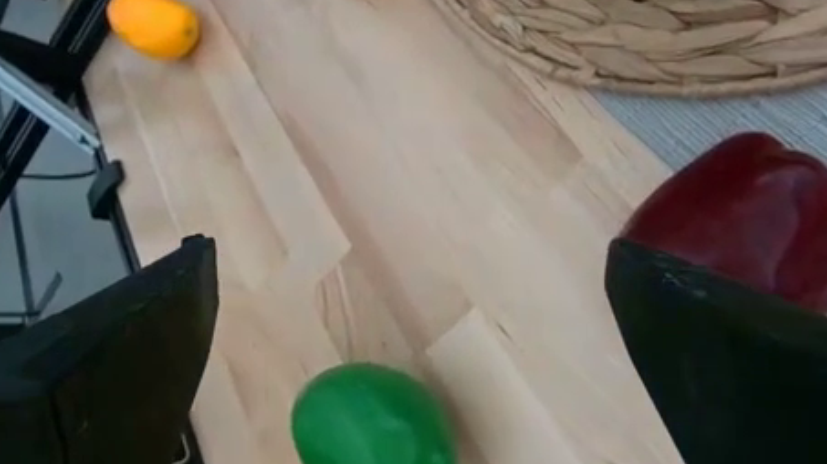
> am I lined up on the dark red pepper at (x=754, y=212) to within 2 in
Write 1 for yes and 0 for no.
0
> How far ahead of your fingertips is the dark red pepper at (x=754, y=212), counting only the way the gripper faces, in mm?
77 mm
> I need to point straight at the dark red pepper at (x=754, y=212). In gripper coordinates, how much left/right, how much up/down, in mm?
116 mm right / 27 mm down
